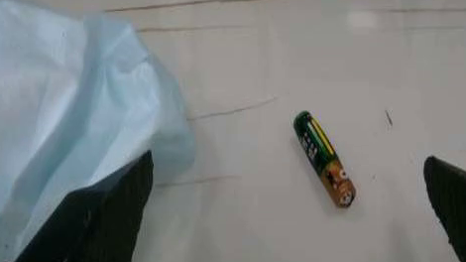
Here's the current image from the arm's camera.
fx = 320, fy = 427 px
narrower than 0.9 inches, the small battery? Yes or no? -> Yes
nearer the camera? the light-blue mask or the small battery -> The light-blue mask
